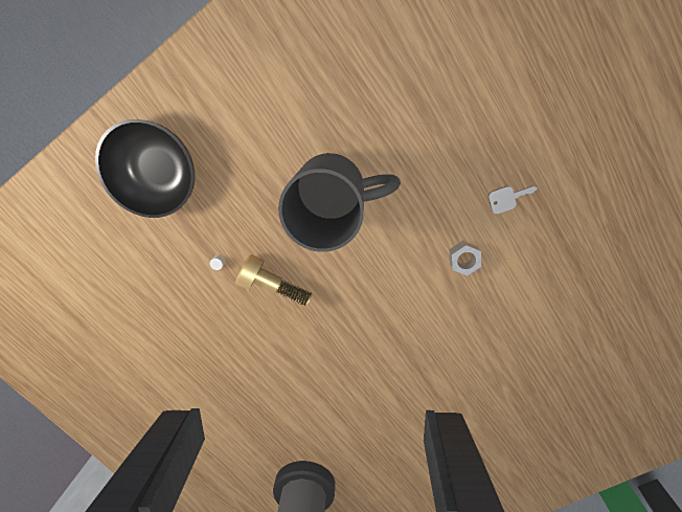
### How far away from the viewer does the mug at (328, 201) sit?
The depth of the mug at (328, 201) is 44.8 centimeters.

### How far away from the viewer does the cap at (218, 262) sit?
The depth of the cap at (218, 262) is 47.3 centimeters.

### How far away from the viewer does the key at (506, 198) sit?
The depth of the key at (506, 198) is 43.6 centimeters.

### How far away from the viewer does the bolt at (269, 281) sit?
The depth of the bolt at (269, 281) is 46.2 centimeters.

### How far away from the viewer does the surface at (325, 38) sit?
The depth of the surface at (325, 38) is 39.4 centimeters.

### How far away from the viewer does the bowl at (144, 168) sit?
The depth of the bowl at (144, 168) is 44.6 centimeters.

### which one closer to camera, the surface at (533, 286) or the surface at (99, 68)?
Out of the surface at (533, 286) and the surface at (99, 68), closest to the camera is the surface at (533, 286).

